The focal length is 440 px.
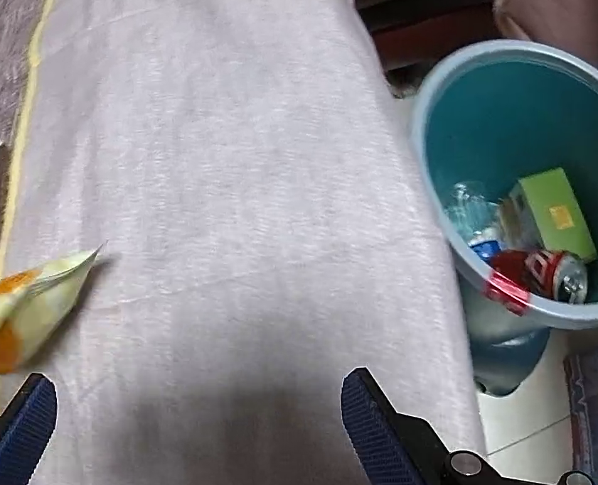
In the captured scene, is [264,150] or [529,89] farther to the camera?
[529,89]

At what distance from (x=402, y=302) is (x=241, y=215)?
0.095 m

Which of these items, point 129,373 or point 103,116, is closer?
point 129,373

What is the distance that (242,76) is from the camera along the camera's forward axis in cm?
26.8

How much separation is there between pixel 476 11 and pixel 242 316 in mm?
676

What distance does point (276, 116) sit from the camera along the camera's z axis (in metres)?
0.252

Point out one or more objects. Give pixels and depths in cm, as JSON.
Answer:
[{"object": "teal bin", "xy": [554, 90], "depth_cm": 33.9}]

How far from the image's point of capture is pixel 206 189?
24.1 cm

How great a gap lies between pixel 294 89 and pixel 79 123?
0.157 m

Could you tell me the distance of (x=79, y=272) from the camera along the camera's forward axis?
0.208 metres

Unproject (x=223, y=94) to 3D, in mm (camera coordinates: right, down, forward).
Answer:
(-45, -95, 265)

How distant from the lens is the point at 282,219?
22.7cm

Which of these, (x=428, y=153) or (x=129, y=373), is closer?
(x=129, y=373)

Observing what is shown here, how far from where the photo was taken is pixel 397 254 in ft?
0.696

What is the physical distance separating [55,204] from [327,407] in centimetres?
21.4

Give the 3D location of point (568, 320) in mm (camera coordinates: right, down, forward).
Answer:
(178, 46, 242)

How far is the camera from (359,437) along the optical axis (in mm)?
101

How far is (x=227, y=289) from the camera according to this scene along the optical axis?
0.217 meters
